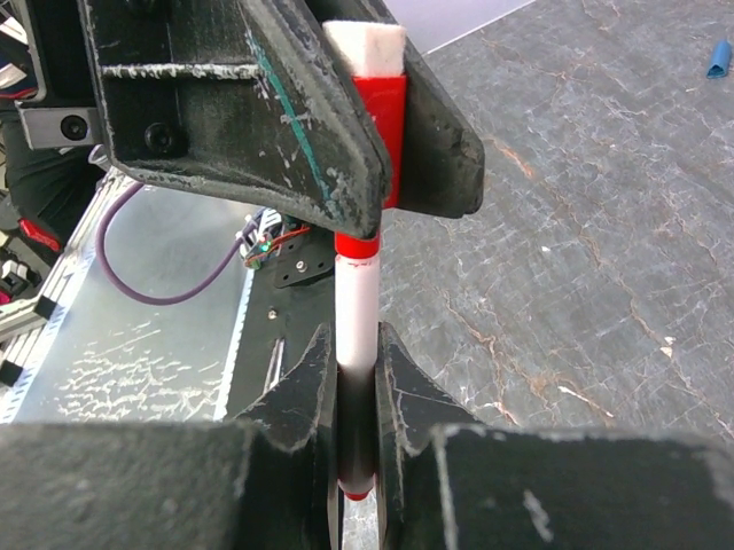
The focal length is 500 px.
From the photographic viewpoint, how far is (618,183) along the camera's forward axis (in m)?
0.363

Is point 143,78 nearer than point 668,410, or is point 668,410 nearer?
point 143,78

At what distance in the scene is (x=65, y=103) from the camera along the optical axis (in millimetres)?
123

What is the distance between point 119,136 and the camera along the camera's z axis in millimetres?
114

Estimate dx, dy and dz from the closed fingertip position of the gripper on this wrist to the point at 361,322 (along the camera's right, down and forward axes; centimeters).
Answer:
(0.1, -0.7, -4.8)

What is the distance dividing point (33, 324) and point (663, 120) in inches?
31.59

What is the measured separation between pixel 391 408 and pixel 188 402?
1.351ft

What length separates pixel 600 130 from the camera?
403 mm

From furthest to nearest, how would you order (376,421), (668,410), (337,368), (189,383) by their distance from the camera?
(189,383) → (668,410) → (337,368) → (376,421)

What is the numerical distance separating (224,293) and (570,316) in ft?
1.146

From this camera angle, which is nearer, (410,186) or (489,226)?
(410,186)

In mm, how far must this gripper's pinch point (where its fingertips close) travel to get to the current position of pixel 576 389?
195

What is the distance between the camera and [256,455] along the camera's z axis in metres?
0.033

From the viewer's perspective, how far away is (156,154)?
0.393 ft

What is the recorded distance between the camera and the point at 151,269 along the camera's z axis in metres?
0.640

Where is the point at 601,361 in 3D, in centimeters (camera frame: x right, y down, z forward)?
(13.9, 5.1, 29.3)

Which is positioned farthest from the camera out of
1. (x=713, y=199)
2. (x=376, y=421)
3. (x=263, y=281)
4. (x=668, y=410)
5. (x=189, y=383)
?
(x=263, y=281)

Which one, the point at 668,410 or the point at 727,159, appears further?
the point at 727,159

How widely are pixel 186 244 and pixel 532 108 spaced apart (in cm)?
44.0

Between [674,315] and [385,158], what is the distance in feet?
0.917

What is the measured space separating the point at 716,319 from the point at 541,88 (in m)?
0.283

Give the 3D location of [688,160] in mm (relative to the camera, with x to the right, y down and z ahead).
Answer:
(224, -80, 344)

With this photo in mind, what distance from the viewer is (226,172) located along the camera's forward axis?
10.8 cm

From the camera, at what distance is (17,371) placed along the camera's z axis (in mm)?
645

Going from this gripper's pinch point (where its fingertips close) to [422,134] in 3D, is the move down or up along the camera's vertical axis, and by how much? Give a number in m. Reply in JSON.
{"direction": "up", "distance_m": 0.041}

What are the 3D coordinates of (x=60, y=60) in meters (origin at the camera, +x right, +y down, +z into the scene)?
(-0.076, -0.053, 0.121)

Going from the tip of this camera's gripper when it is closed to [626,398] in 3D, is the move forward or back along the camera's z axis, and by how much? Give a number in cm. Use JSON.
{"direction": "forward", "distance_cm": 12.5}
